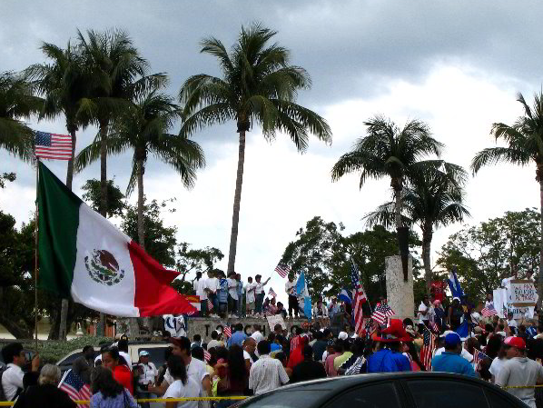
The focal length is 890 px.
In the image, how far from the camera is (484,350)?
1498 cm

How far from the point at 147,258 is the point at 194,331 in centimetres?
1618

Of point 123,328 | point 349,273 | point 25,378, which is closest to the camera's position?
point 25,378

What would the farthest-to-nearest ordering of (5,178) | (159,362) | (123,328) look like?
(5,178)
(123,328)
(159,362)

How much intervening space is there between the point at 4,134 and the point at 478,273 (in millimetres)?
40125

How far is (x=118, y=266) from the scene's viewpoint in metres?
12.1

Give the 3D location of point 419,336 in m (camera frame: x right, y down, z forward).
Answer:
(2.90, 2.61, 17.47)

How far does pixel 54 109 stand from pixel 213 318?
41.2 ft

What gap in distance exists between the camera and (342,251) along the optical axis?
62.2m

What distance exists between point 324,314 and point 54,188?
85.8 feet

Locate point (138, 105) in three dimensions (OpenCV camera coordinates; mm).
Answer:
(-5485, -4044, 36721)

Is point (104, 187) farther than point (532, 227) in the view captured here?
No

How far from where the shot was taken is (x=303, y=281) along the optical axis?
114ft

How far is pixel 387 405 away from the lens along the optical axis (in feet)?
22.1

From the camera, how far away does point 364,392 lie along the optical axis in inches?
264

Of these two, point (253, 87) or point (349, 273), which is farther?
point (349, 273)

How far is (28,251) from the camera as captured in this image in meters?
47.4

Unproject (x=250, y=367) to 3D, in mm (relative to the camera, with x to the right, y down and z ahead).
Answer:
(-313, 2398, 13050)

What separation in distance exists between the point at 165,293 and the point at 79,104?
954 inches

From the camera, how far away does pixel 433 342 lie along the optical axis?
572 inches

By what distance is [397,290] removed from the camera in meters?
30.5

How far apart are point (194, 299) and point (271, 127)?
27.6 ft
